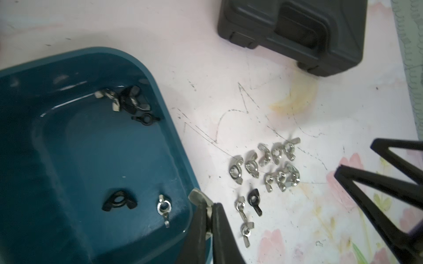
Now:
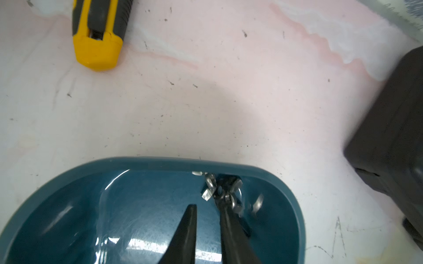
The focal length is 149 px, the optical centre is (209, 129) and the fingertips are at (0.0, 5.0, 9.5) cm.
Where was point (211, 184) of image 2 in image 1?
[114, 99]
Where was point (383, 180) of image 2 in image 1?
[241, 34]
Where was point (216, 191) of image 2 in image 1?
[121, 102]
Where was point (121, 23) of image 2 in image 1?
out of view
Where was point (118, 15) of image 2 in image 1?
out of view
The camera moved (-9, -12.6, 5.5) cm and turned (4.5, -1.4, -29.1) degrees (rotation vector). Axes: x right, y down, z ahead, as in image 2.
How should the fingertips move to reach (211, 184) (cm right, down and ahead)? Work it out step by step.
Same point in image 1: (114, 99)
Lens distortion: small
With the camera's turn undone = (114, 99) rotated by (-4.5, 1.4, 29.1) degrees = (144, 71)
Shift in y = 71 - 184 = -113 px
Pixels from centre = 71 - 129 = -58 px
Depth = (focal length * move down - pixels from centre * move ahead) / shift = (149 * (-12.6) - (-58) * 5.5) / (-113) = (-1877.4 - (-319)) / (-113) = -1558.4 / (-113) = 13.8 cm
Right of the camera ≈ 0.2 cm
Down from the camera ≈ 4.8 cm
Offset = (right, down, depth) - fingertips = (0.2, 4.8, 13.8) - (0.0, 5.0, 9.5) = (0.2, -0.2, 4.3) cm
Would closing now pinch that exact spot? no
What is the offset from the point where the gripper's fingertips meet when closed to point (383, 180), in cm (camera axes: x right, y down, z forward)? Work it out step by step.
Same point in image 1: (241, 34)
Lens distortion: small
With the camera's turn undone = (241, 34) rotated by (-4.5, 1.4, 29.1) degrees = (281, 76)
Shift in y = 76 - 180 = -104 px
Pixels from centre = 76 - 129 = -53 px
Depth = (focal length * move down - pixels from centre * move ahead) / shift = (149 * (-12.6) - (-53) * 5.5) / (-104) = (-1877.4 - (-291.5)) / (-104) = -1585.9 / (-104) = 15.2 cm
Right of the camera ≈ 17.9 cm
Down from the camera ≈ 5.0 cm
Offset = (right, down, depth) - fingertips = (17.9, 5.0, 15.2) - (0.0, 5.0, 9.5) = (17.9, 0.0, 5.7) cm
Would closing now pinch that exact spot? no
